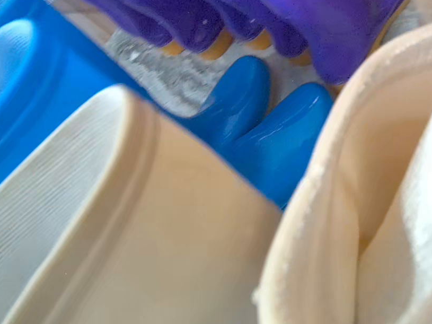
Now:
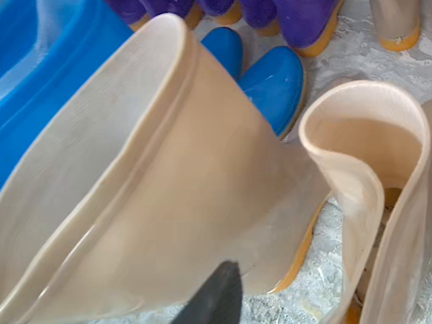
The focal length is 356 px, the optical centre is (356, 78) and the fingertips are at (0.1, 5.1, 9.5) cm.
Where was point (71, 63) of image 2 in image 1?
[17, 132]
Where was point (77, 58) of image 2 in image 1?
[25, 125]
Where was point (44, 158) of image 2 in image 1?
out of view
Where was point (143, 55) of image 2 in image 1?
[85, 142]
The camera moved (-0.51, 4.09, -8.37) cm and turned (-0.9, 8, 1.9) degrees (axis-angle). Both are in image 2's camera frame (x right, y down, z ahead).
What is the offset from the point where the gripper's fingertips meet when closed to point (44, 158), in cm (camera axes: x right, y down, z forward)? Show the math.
In image 1: out of view, so can't triangulate
Estimated depth: about 20.1 cm
Right of the camera: about -17.6 cm
Down from the camera: about 4.2 cm
Offset = (right, down, depth) - fingertips = (-17.6, 4.2, 20.1) - (0.1, 5.1, 9.5) = (-17.7, -0.9, 10.6) cm
Between the fingers? no
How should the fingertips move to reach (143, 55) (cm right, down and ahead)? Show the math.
In image 1: (85, 142)
Lens distortion: small
With the camera's turn undone = (85, 142) rotated by (0.9, -8, -1.9) degrees = (0, 155)
Parallax in x = 0 - 143 = -143 px
Pixels from centre = 0 - 356 = -356 px
Depth = (focal length * move right - pixels from centre * move ahead) / parallax = (356 * (-0.51) - (-356) * (-8.37)) / (-143) = (-181.56 - 2979.72) / (-143) = -3161.28 / (-143) = 22.1 cm
Right of the camera: about -13.1 cm
Down from the camera: about -1.3 cm
Offset = (right, down, depth) - fingertips = (-13.1, -1.3, 22.1) - (0.1, 5.1, 9.5) = (-13.2, -6.4, 12.6) cm
Between the fingers? no
